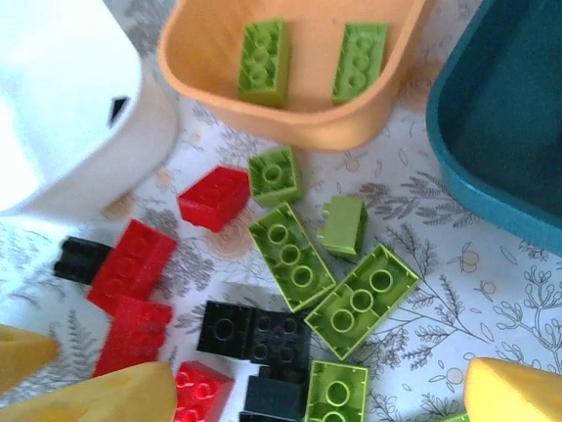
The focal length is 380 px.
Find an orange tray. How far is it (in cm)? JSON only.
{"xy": [202, 33], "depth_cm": 27.8}
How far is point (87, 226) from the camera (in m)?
0.308
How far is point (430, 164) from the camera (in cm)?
25.4
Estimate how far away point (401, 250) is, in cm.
24.3
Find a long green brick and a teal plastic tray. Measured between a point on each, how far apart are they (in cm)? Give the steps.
Long green brick: at (303, 276), depth ≈ 23.7 cm
Teal plastic tray: at (502, 103), depth ≈ 25.0 cm
Difference in the image plane ≈ 17.3 cm
Depth difference = 25.0 - 23.7 = 1.3 cm
Straight-line distance = √(difference in the image plane² + depth difference²) = √(17.3² + 1.3²) = 17.3 cm
